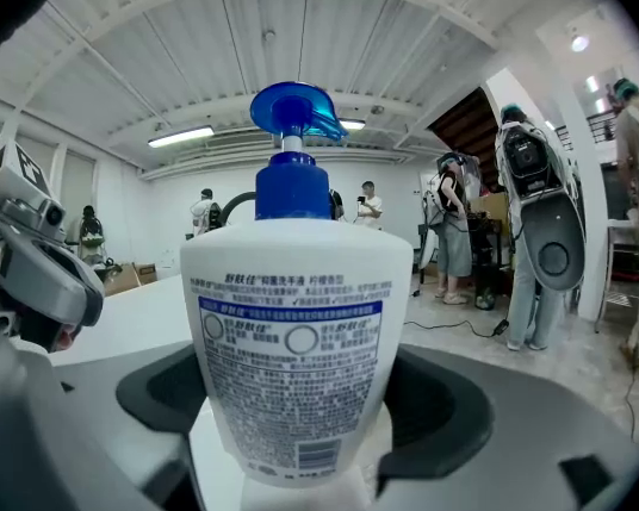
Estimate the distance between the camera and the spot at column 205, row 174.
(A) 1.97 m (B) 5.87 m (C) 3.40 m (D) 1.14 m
C
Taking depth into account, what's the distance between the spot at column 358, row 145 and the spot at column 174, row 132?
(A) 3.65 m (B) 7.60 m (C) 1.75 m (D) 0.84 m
A
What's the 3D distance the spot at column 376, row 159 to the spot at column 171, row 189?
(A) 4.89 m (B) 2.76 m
A
